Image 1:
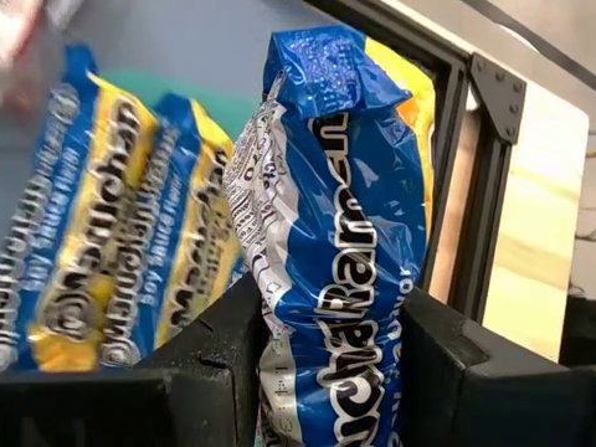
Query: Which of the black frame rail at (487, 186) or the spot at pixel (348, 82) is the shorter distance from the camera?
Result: The spot at pixel (348, 82).
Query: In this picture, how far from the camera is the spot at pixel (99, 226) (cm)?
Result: 14.4 centimetres.
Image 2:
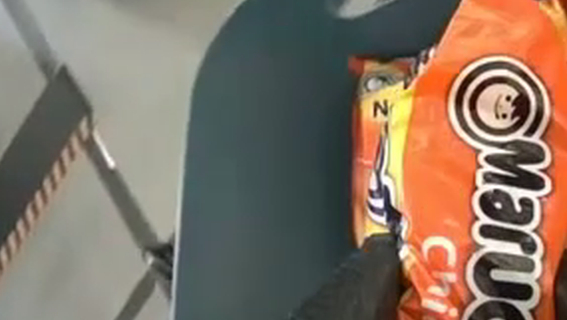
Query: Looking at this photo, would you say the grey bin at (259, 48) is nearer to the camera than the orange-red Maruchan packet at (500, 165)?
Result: No.
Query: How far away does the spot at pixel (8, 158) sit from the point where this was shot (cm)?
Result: 277.8 centimetres.
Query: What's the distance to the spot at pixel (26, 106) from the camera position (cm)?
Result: 282.6 centimetres.
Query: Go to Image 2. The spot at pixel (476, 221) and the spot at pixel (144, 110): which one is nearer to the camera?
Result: The spot at pixel (476, 221).
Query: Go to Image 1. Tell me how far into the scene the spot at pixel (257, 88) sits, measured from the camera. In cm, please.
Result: 27.3 centimetres.
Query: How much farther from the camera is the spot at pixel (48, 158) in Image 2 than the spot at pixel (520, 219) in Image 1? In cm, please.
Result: 219.7 centimetres.
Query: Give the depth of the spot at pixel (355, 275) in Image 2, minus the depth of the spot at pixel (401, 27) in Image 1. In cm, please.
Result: -22.1 centimetres.
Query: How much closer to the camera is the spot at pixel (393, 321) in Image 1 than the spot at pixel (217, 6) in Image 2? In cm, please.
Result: 202.7 centimetres.
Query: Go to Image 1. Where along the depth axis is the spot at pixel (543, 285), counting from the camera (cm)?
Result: 36.1 centimetres.
